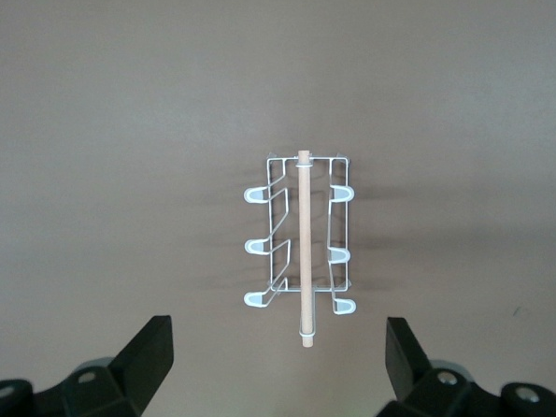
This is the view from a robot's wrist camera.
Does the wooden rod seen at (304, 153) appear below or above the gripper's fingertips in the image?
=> above
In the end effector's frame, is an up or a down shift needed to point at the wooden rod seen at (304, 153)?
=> up
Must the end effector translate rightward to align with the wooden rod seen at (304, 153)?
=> yes
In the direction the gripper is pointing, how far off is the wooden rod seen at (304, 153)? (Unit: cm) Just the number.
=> 27.2
